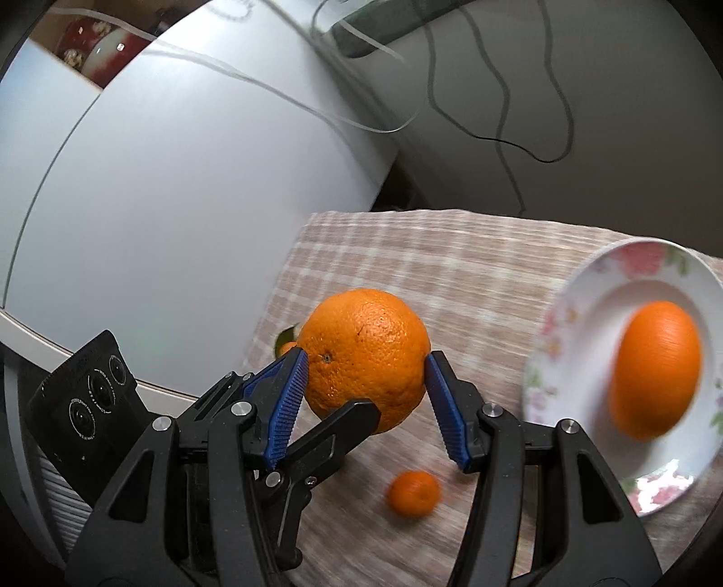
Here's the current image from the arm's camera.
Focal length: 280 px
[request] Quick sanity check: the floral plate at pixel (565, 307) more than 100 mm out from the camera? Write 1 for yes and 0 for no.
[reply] 1
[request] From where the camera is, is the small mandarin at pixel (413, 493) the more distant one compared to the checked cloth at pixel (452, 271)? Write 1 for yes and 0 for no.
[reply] 0
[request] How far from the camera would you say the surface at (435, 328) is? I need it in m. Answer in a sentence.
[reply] From the viewpoint of this photo, the surface at (435, 328) is 0.227 m away.
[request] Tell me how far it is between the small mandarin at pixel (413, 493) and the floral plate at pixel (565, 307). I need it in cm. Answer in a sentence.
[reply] The small mandarin at pixel (413, 493) and the floral plate at pixel (565, 307) sit about 15.7 cm from each other.
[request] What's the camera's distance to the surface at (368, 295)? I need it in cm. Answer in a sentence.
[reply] The camera is separated from the surface at (368, 295) by 13.0 cm.
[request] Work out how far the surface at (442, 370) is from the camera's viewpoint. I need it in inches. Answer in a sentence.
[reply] The surface at (442, 370) sits 4.0 in from the camera.
